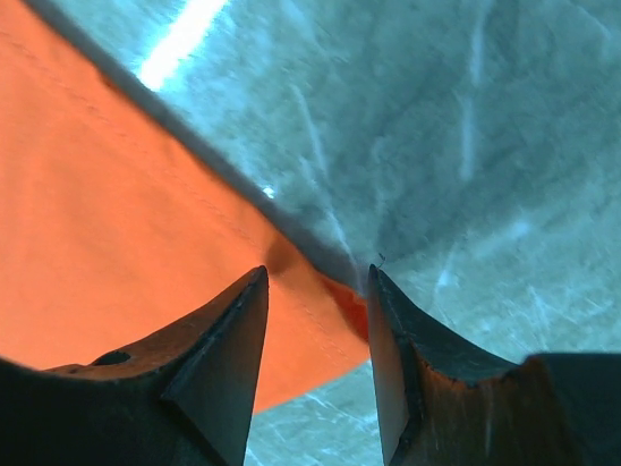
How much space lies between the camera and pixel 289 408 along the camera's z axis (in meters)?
0.217

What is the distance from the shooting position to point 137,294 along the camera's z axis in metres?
0.182

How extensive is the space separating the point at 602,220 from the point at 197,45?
5.18 inches

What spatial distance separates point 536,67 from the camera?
11.1 cm

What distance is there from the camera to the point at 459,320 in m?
0.168

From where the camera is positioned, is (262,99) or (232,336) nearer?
(232,336)

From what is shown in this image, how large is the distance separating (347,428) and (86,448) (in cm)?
19.1

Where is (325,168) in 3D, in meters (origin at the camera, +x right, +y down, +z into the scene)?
(0.005, -0.020, 0.137)

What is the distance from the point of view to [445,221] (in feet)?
0.468

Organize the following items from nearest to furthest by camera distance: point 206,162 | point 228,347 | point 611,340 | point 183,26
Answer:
point 228,347 → point 183,26 → point 206,162 → point 611,340

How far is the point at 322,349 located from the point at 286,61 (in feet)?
0.383

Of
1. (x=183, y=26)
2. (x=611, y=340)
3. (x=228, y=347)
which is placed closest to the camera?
(x=228, y=347)

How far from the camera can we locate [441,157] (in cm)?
13.0

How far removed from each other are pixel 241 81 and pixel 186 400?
0.087 m

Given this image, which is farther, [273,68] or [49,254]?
[49,254]

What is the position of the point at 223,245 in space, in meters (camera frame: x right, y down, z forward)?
(-0.031, 0.004, 0.161)

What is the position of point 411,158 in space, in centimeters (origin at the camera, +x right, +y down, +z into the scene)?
(3.0, -2.2, 13.1)

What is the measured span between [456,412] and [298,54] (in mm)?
100

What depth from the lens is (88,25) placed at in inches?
4.79

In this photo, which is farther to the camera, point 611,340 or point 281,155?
point 611,340

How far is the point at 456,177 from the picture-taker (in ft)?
0.436

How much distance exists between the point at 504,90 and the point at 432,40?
0.079 feet

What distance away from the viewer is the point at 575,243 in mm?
141
